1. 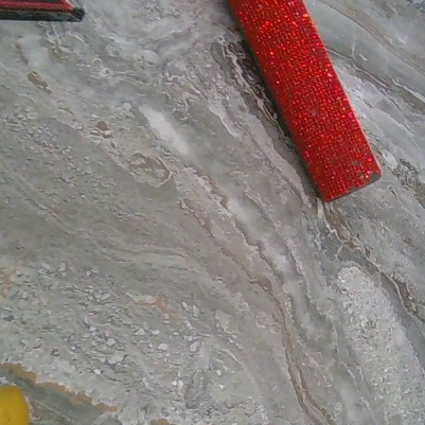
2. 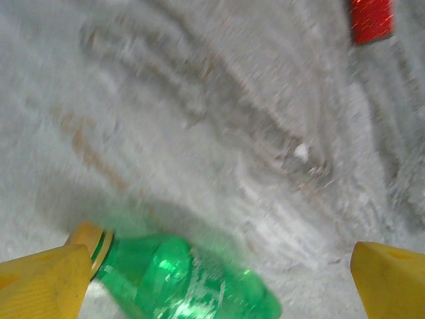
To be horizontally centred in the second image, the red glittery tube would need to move left.
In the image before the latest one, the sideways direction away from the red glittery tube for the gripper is left.
